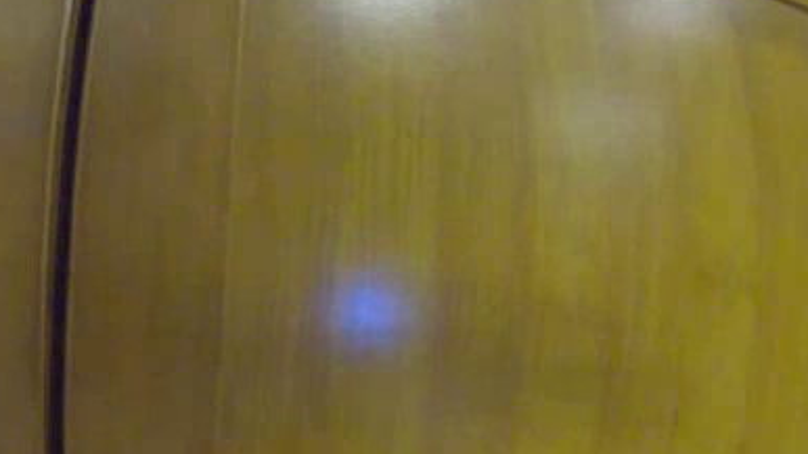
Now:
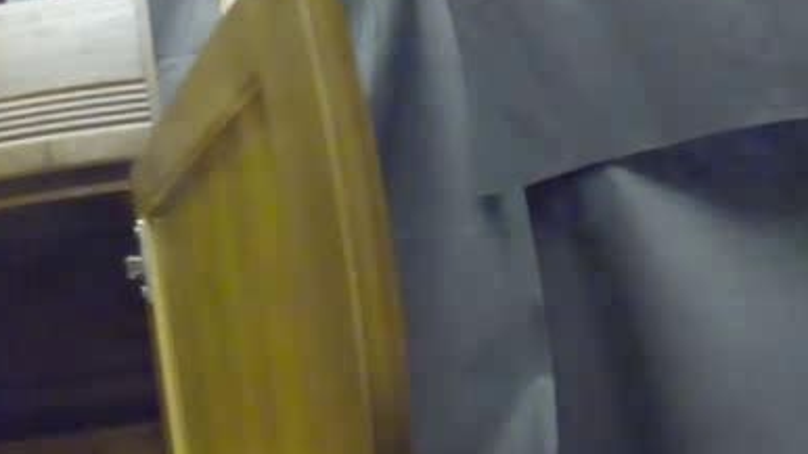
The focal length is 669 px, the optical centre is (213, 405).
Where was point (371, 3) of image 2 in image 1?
out of view
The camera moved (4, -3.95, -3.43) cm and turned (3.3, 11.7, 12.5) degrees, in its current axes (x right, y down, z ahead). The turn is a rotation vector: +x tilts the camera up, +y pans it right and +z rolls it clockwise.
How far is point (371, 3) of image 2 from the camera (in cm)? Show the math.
Match in image 1: out of view, so can't triangulate
Estimated depth ≈ 91.9 cm
